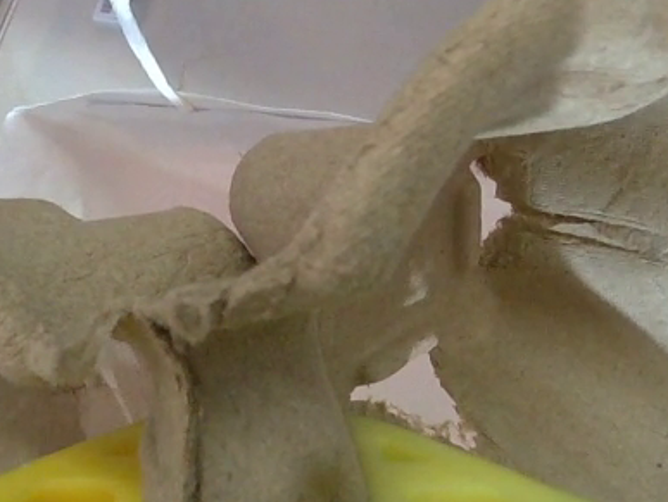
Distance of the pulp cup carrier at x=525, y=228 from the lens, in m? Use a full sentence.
From the viewpoint of this photo, the pulp cup carrier at x=525, y=228 is 0.128 metres away.
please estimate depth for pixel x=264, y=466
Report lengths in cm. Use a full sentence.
The range from the camera to pixel x=264, y=466 is 6.8 centimetres.
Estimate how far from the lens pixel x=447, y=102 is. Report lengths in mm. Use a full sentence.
Looking through the camera, pixel x=447, y=102 is about 69 millimetres away.
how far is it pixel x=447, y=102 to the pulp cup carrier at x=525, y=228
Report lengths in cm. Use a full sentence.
distance from pixel x=447, y=102 to the pulp cup carrier at x=525, y=228 is roughly 6.4 centimetres
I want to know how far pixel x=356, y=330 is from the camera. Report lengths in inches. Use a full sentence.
The depth of pixel x=356, y=330 is 4.2 inches.
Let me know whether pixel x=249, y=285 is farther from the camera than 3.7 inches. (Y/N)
N
